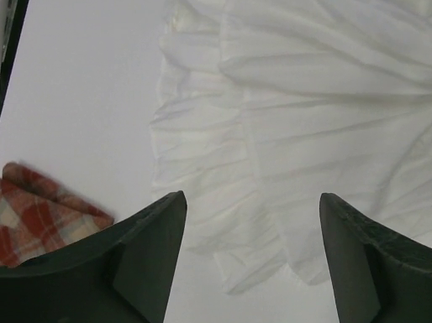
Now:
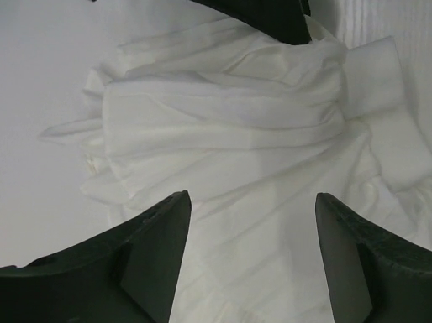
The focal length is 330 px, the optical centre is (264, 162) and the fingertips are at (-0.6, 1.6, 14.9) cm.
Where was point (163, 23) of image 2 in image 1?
out of view
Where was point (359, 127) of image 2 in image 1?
out of view
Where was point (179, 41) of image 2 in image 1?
out of view
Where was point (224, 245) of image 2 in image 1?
[284, 140]
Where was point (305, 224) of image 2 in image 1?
[366, 153]
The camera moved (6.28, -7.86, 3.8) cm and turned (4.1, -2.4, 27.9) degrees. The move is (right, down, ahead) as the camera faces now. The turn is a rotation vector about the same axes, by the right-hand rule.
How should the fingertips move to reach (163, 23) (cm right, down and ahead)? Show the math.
Match in image 1: out of view, so can't triangulate
Estimated depth: about 30.3 cm
Right of the camera: about -9.4 cm
Down from the camera: about -12.9 cm
From the fingertips = (right, down, depth) - fingertips = (-9.4, -12.9, 30.3) - (-0.6, 1.6, 14.9) = (-8.8, -14.5, 15.4) cm
Is that point where the fingertips would close? no
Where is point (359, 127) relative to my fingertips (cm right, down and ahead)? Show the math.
Match in image 1: out of view, so can't triangulate
Estimated depth: about 25.3 cm
Right of the camera = (x - centre x) * depth / focal length = (359 - 264) * 25.3 / 330 = 7.3 cm
Down from the camera = (y - centre y) * depth / focal length = (127 - 162) * 25.3 / 330 = -2.7 cm
From the fingertips = (right, down, depth) - fingertips = (7.3, -2.7, 25.3) - (-0.6, 1.6, 14.9) = (7.9, -4.3, 10.4) cm
Is that point where the fingertips would close? no
